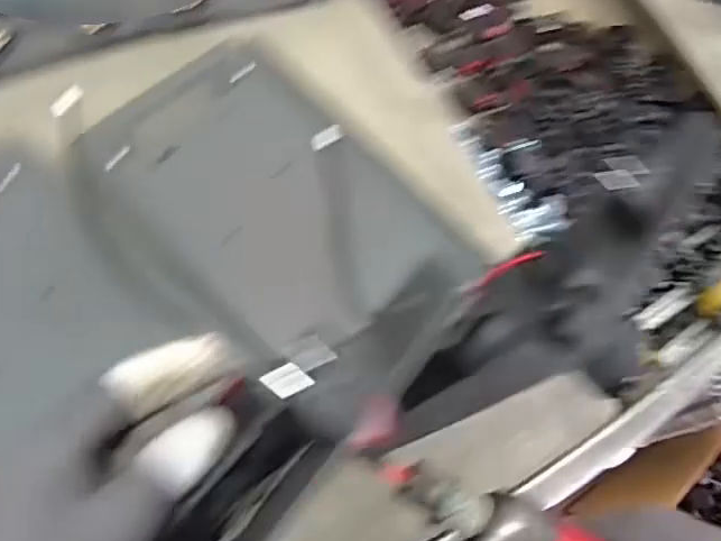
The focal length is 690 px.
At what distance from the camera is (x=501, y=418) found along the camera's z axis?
0.431 m

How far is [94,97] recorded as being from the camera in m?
0.418

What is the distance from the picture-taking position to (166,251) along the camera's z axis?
0.390 metres

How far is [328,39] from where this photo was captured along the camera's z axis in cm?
49.2

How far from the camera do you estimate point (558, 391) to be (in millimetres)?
458

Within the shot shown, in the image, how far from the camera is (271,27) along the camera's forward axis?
48.0 centimetres

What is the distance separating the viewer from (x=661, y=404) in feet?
1.524

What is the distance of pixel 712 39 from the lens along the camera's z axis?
2.180 ft

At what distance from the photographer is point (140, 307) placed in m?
0.368

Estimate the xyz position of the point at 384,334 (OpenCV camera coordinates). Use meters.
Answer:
(0.011, 0.029, 0.313)

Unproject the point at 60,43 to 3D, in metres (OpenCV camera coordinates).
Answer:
(-0.210, -0.161, 0.435)

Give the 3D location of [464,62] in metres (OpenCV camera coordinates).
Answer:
(0.102, -0.200, 0.640)
